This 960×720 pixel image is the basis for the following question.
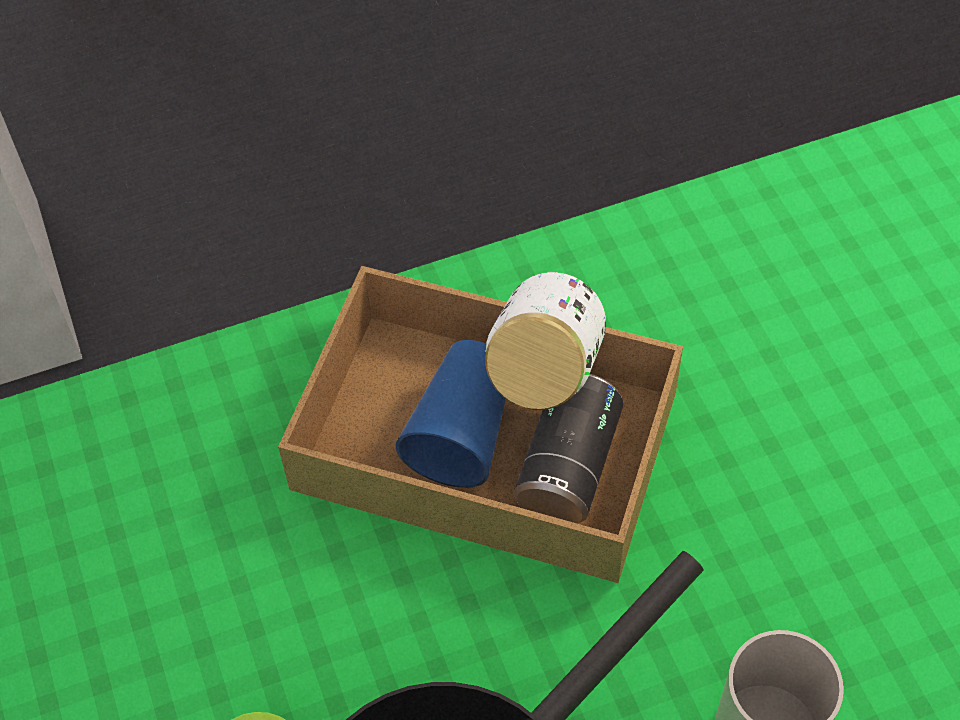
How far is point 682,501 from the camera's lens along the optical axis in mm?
1321

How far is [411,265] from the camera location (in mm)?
2630

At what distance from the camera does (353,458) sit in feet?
4.43

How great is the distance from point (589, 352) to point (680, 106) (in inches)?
66.00

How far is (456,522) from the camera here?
1.28 m

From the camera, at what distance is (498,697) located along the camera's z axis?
1.11 metres

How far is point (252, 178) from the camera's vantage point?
2748mm

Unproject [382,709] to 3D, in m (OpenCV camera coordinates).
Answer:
(-0.072, 0.258, 1.120)

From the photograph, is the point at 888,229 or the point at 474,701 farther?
the point at 888,229

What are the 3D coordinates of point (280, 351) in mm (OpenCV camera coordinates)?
(-187, -8, 1419)

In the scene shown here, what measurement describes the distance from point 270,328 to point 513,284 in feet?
0.77

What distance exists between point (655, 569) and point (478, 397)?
21.0cm

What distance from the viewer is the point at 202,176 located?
9.032ft

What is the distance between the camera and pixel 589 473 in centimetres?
127.4

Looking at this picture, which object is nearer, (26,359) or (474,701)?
(474,701)

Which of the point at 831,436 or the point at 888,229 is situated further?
the point at 888,229

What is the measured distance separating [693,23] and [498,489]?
6.005 feet

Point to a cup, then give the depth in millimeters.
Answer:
[456,418], 1275 millimeters
